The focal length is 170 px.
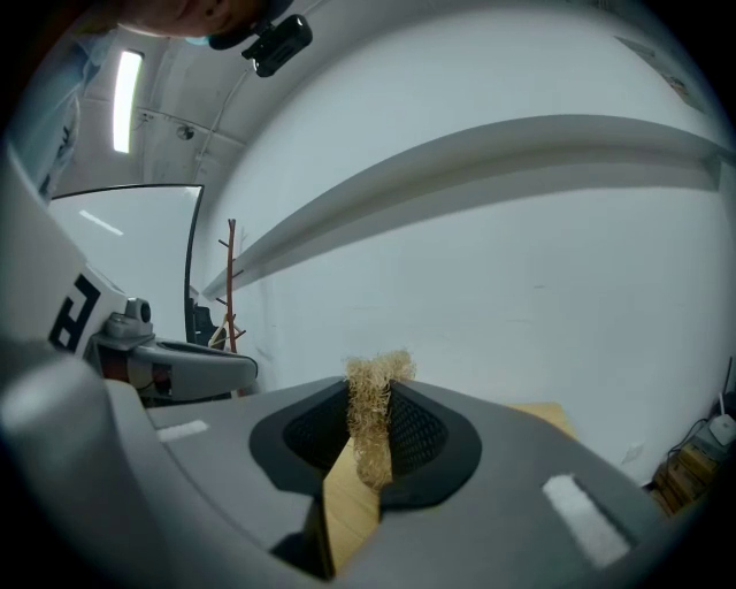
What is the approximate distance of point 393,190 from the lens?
21.60 inches

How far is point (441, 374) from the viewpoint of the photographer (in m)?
0.473

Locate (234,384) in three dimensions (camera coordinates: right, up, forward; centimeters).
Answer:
(-11.2, -7.7, 11.2)

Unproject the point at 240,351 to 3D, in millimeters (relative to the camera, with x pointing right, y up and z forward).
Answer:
(-1143, -531, 1291)

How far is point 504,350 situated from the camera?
0.385m

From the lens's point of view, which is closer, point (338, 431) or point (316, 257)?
point (338, 431)

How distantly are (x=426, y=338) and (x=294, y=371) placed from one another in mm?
719

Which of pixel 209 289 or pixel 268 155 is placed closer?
pixel 268 155

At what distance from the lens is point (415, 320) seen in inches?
20.41

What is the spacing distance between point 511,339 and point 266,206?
3.797ft

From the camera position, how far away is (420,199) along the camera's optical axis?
0.505 m

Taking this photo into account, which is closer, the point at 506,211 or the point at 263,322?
the point at 506,211

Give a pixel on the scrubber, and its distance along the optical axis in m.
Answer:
(370, 418), 0.094 m

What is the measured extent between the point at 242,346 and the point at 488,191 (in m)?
1.845

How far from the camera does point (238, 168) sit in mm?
1330

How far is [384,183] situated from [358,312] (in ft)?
1.483

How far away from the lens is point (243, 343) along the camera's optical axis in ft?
4.089

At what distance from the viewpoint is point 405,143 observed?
37.9 centimetres
